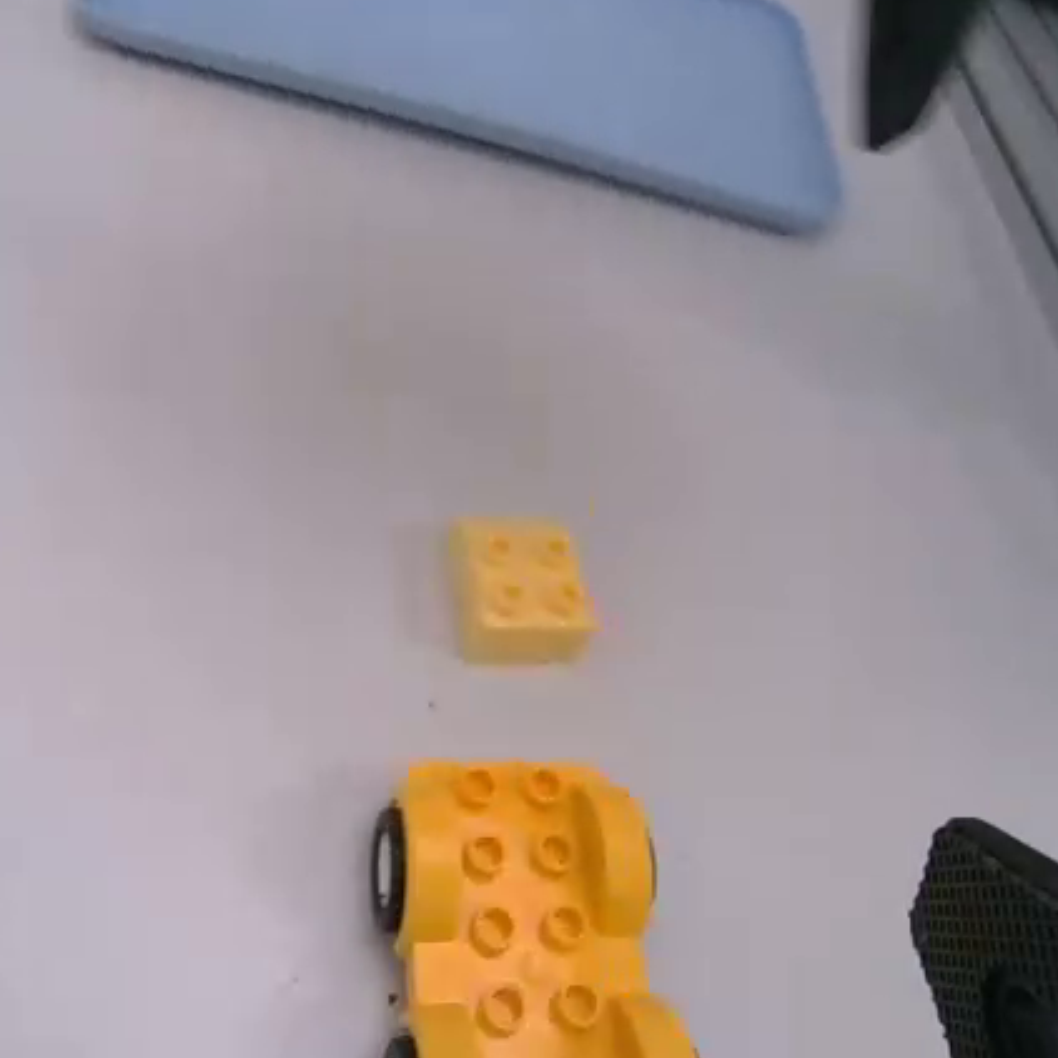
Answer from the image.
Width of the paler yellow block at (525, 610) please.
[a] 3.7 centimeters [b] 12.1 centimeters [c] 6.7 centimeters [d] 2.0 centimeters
a
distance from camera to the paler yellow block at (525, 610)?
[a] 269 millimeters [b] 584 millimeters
a
